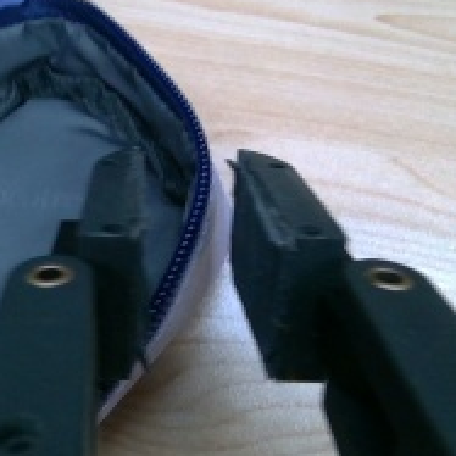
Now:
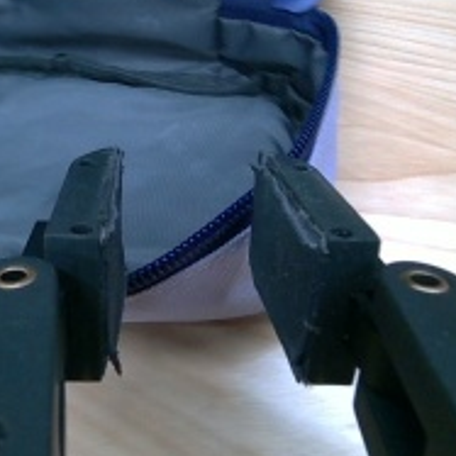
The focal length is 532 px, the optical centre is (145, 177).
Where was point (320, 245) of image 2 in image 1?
on the gripper
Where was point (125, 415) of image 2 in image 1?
out of view
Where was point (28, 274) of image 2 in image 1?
on the gripper
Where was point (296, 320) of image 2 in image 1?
on the gripper
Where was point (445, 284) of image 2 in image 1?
on the gripper
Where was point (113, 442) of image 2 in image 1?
out of view
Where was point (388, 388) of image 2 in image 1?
on the gripper
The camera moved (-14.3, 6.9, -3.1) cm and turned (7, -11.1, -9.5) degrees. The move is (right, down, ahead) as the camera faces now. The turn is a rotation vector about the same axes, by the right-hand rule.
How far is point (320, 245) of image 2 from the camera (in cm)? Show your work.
Match in image 1: it moves with the camera, so can't triangulate
Depth by eye ~ 7.4 cm
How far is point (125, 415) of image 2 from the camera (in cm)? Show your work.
Match in image 1: out of view, so can't triangulate
Depth by eye ~ 12.9 cm
